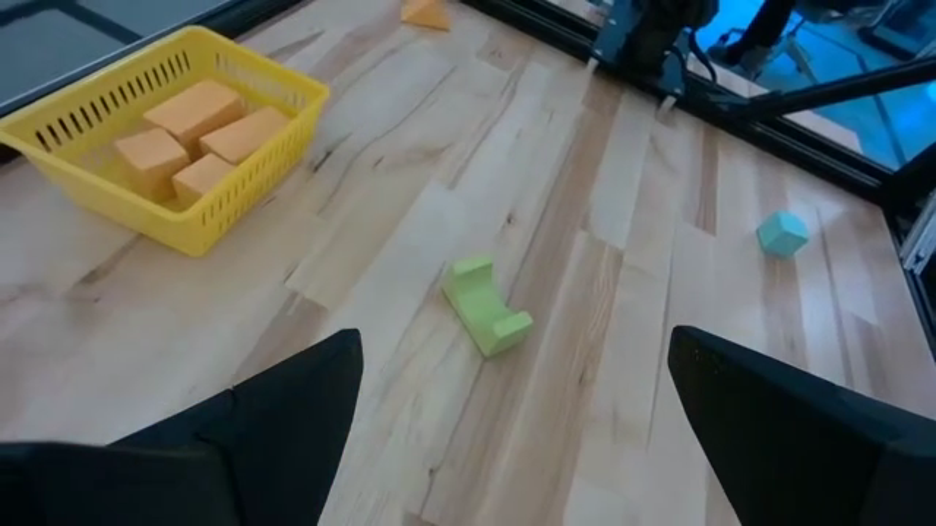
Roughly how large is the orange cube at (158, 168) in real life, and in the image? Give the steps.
Physical size ≈ 4.3 cm
Edges: (143, 132), (170, 197)
Apparent size = √((170 − 143)² + (197 − 132)²) = 70 px
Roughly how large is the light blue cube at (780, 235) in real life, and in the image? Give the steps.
Physical size ≈ 4.6 cm
Edges: (765, 252), (799, 217)
Apparent size = √((799 − 765)² + (252 − 217)²) = 49 px
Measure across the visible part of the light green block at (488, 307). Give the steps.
Physical size ≈ 6.6 cm
Edges: (457, 261), (513, 345)
Apparent size = √((513 − 457)² + (345 − 261)²) = 101 px
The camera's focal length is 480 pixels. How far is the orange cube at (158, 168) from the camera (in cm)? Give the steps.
Distance from the camera = focal length × physical size ÷ apparent size = 480 × 4.3 ÷ 70 = 29.5 cm
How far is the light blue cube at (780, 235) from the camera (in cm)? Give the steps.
Distance from the camera = focal length × physical size ÷ apparent size = 480 × 4.6 ÷ 49 = 45.1 cm
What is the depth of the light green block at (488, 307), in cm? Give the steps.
Distance from the camera = focal length × physical size ÷ apparent size = 480 × 6.6 ÷ 101 = 31.4 cm
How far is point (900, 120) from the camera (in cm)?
300.4
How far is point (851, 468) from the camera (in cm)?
6.1
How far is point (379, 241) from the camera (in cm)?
34.5
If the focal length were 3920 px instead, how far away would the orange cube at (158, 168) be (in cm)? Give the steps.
Distance from the camera = focal length × physical size ÷ apparent size = 3920 × 4.3 ÷ 70 = 240.8 cm
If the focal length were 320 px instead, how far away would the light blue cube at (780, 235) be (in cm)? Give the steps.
Distance from the camera = focal length × physical size ÷ apparent size = 320 × 4.6 ÷ 49 = 30.0 cm
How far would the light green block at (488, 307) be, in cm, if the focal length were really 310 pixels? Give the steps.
Distance from the camera = focal length × physical size ÷ apparent size = 310 × 6.6 ÷ 101 = 20.3 cm
